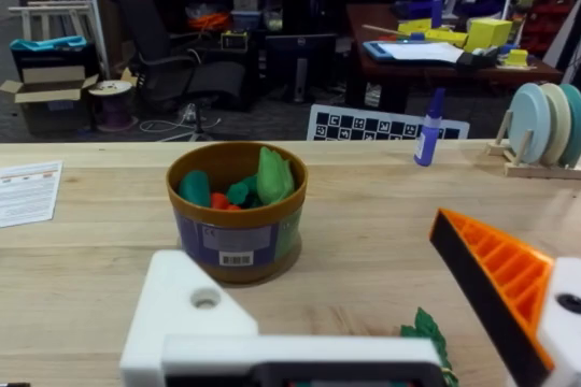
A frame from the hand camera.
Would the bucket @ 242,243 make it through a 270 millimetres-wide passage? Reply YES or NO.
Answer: YES
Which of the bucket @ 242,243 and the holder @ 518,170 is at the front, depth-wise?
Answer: The bucket is closer.
